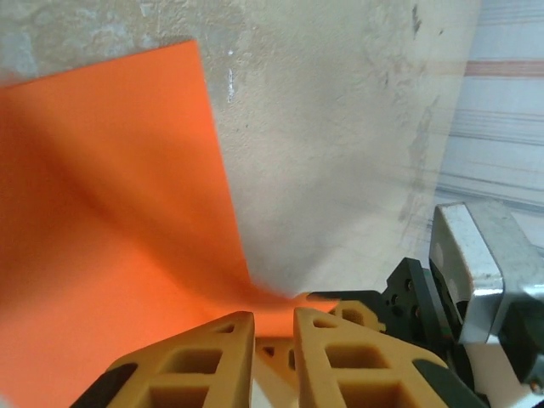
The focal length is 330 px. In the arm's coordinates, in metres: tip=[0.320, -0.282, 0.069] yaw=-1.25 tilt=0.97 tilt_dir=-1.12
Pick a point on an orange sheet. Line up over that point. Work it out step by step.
Orange sheet: at (121, 255)
Going straight down, the gripper lands at: (153, 265)
Error right in the picture: about -0.012 m
Error up in the picture: about 0.009 m
Picture right, in the arm's axes = (cos(yaw), sin(yaw)) = (cos(-1.25), sin(-1.25)) = (0.315, -0.949)
Picture up, in the arm's axes = (-sin(yaw), cos(yaw)) = (0.949, 0.315)
Move = error right * picture right + error up * picture up = -0.012 * (0.315, -0.949) + 0.009 * (0.949, 0.315) = (0.005, 0.014) m
New position = tip + move = (0.320, -0.282) + (0.005, 0.014) = (0.325, -0.268) m
Length of the move = sqrt(0.005^2 + 0.014^2) = 0.015 m
Already lined up (within 0.02 m)? 0.015 < 0.02, so yes
